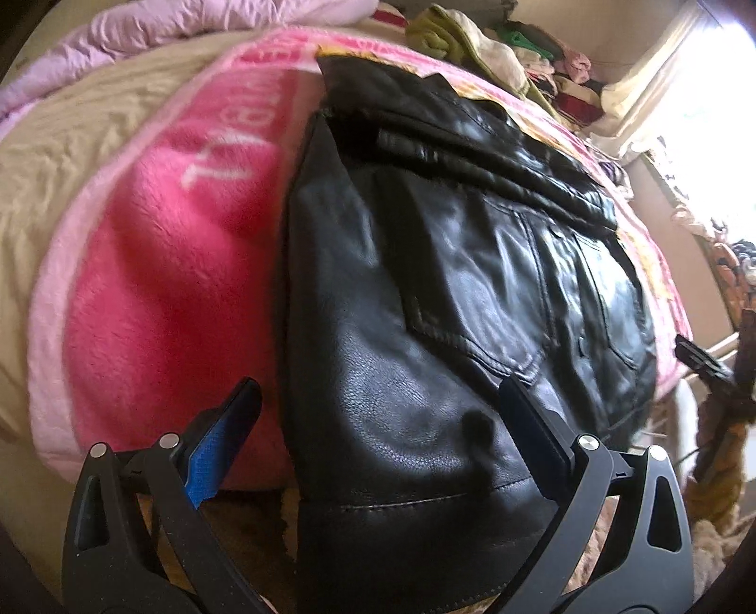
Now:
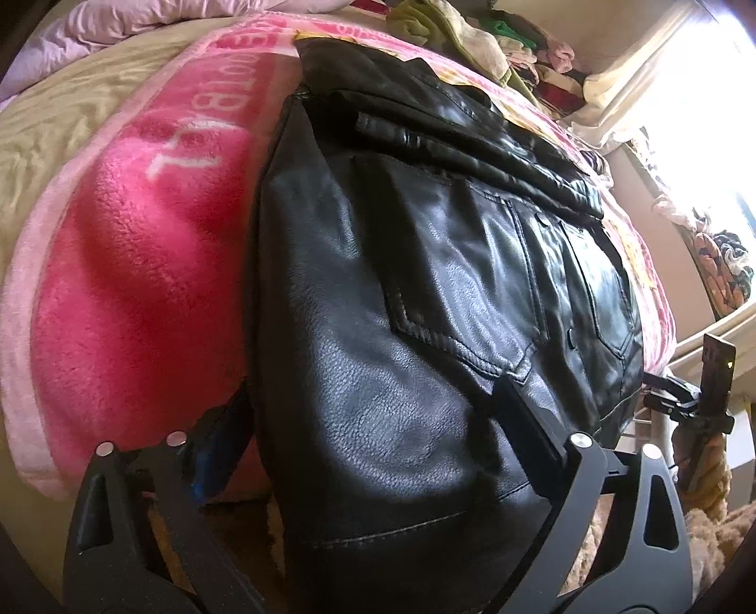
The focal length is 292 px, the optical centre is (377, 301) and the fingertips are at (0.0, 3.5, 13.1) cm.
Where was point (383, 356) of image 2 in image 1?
[398, 350]
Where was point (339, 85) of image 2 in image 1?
[360, 103]
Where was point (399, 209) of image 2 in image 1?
[417, 220]
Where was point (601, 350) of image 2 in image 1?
[613, 359]
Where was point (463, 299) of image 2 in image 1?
[475, 303]
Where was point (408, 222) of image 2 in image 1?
[424, 232]
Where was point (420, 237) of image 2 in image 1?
[435, 246]
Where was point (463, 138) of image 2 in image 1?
[478, 153]
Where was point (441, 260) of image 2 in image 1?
[454, 267]
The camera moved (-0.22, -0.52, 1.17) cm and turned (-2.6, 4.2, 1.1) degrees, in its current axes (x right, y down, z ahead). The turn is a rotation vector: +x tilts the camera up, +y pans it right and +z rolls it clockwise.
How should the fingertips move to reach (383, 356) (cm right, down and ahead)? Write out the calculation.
Match in image 1: (398, 350)
Lens distortion: small
Without the rotation = (398, 350) rotated by (2.6, -4.2, -1.1) degrees = (377, 336)
Parallax in y = 336 - 356 = -20 px
Pixels from centre = 336 - 301 = 35 px
Depth = (focal length × move down - pixels from centre × move ahead) / parallax = (292 × (-0.52) - 35 × 1.17) / (-20) = (-151.84 - 40.95) / (-20) = -192.79 / (-20) = 9.6 cm
Right of the camera = (x - centre x) × depth / focal length = (383 - 377) × 9.6 / 292 = 0.2 cm
Down from the camera = (y - centre y) × depth / focal length = (356 - 301) × 9.6 / 292 = 1.8 cm
From the fingertips = (right, down, depth) - fingertips = (0.2, 1.8, 9.6) - (0.0, 3.5, 13.1) = (0.2, -1.7, -3.5) cm
Between the fingers? no
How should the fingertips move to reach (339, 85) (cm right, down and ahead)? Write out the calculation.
Match in image 1: (360, 103)
Lens distortion: too large to triangulate
Depth by eye ≈ 17.5 cm
Right of the camera ≈ -2.8 cm
Down from the camera ≈ -16.3 cm
From the fingertips = (right, down, depth) - fingertips = (-2.8, -16.3, 17.5) - (0.0, 3.5, 13.1) = (-2.8, -19.8, 4.4) cm
Between the fingers? no
